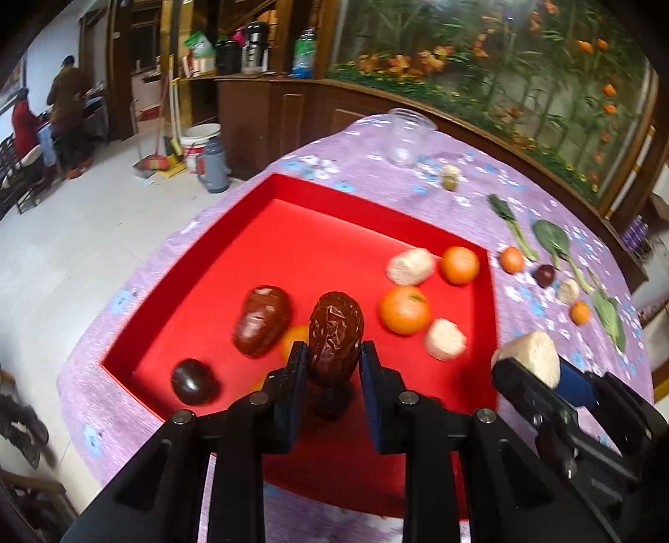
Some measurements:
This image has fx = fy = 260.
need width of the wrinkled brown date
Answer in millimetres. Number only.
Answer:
24
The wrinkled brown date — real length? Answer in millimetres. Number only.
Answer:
45
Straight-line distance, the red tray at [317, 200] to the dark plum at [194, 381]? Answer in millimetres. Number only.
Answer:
202
